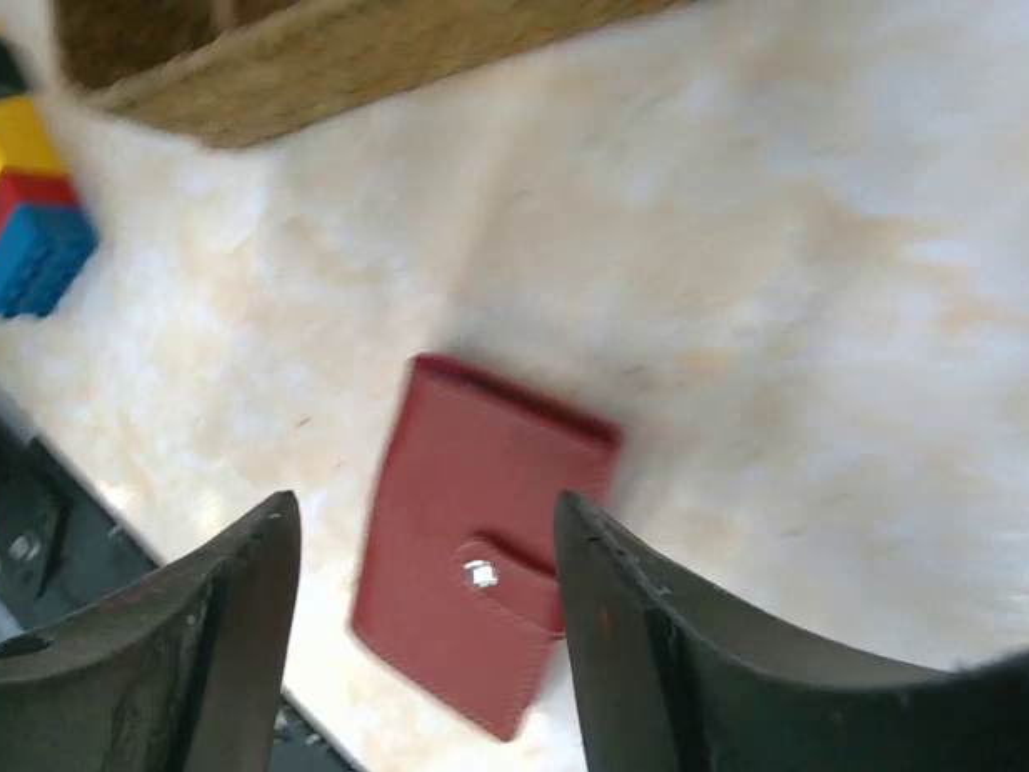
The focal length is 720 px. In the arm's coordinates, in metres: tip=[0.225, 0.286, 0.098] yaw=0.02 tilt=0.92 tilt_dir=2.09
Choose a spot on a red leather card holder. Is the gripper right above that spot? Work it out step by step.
Red leather card holder: at (459, 617)
Spot straight below the gripper: (557, 458)
Gap right in the picture ~ -0.033 m
Gap up in the picture ~ -0.055 m
Picture right, in the arm's axes = (cos(yaw), sin(yaw)) = (cos(0.02), sin(0.02)) = (1.000, 0.020)
Picture up, in the arm's axes = (-sin(yaw), cos(yaw)) = (-0.020, 1.000)
Move = gap right * picture right + gap up * picture up = -0.033 * (1.000, 0.020) + (-0.055) * (-0.020, 1.000) = (-0.032, -0.056) m
Goal = tip + move = (0.225, 0.286) + (-0.032, -0.056) = (0.193, 0.230) m
Length of the move = sqrt((-0.032)**2 + (-0.056)**2) = 0.064 m
Lined up (within 0.02 m)? 0.064 >= 0.02, so no
